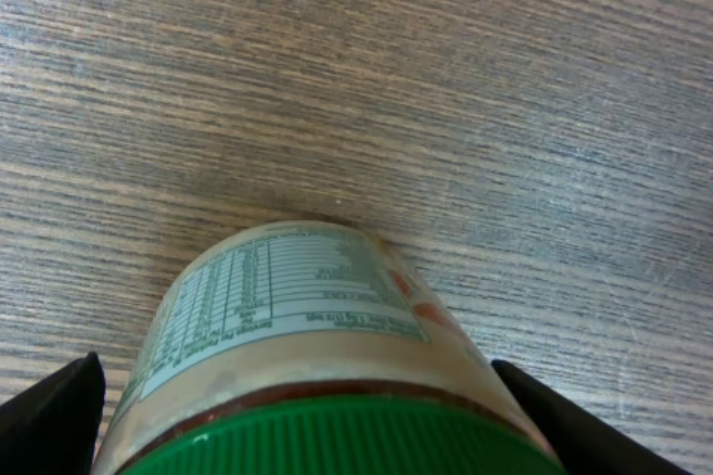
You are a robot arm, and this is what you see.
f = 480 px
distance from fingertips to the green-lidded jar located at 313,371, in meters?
roughly 0.039 m
